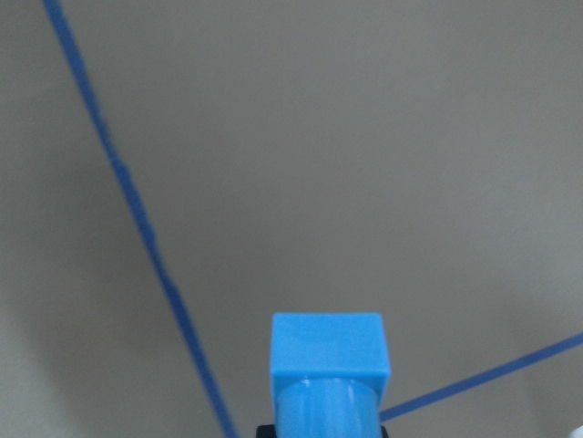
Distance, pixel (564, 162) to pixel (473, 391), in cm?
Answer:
Roughly 20 centimetres
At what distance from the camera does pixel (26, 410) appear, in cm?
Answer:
Roughly 32 centimetres
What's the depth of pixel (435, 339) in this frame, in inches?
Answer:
Roughly 14 inches
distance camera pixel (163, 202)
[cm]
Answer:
Roughly 30 centimetres
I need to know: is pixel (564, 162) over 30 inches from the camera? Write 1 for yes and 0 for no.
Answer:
0
